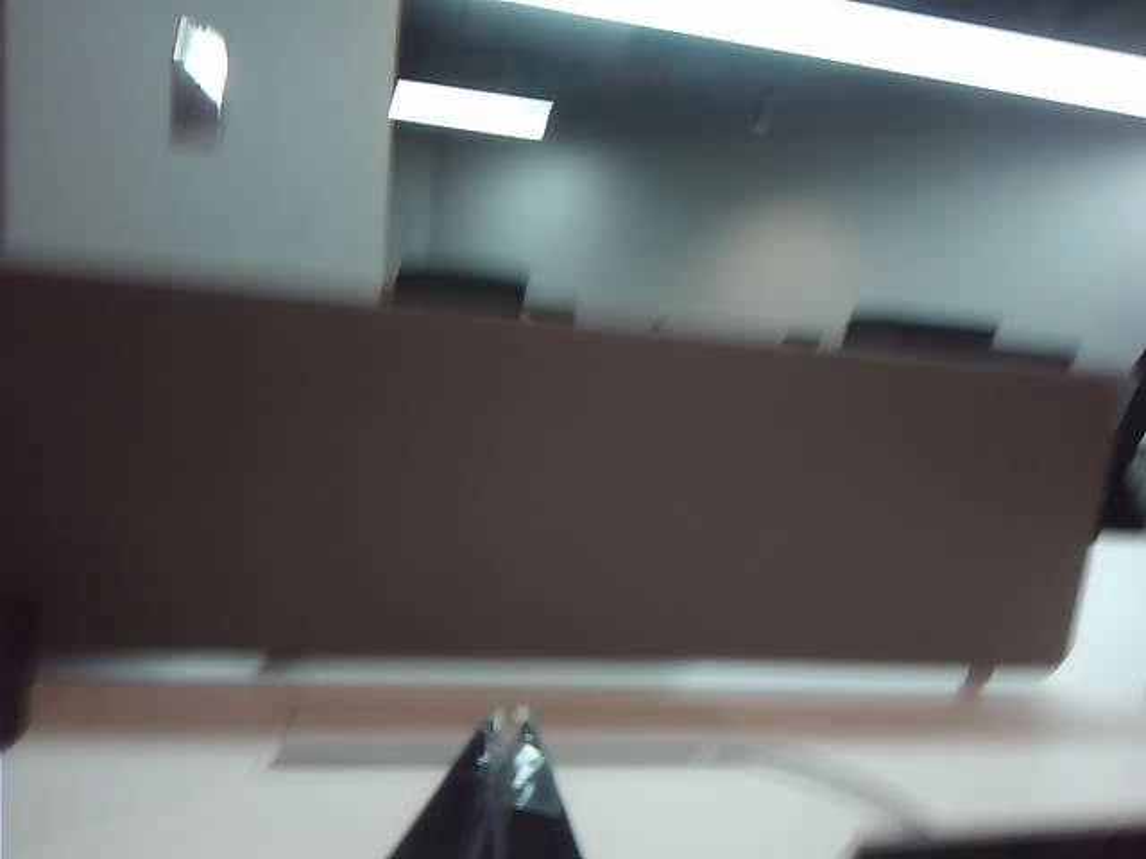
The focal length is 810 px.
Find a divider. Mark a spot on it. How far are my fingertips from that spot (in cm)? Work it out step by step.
Where the fingertips would meet: pixel (515, 748), depth ≈ 21.8 cm
Divider: pixel (539, 473), depth ≈ 70.3 cm
Ahead = object depth − fingertip depth = 70.3 − 21.8 = 48.5 cm
Right of the fingertips ≈ -2.1 cm
Down from the fingertips ≈ -5.0 cm
Total distance = √(ahead² + right² + down²) = √(48.5² + (-2.1)² + (-5.0)²) = 48.8 cm
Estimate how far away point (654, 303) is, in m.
3.01
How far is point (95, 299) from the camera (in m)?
0.63
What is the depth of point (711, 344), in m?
0.69
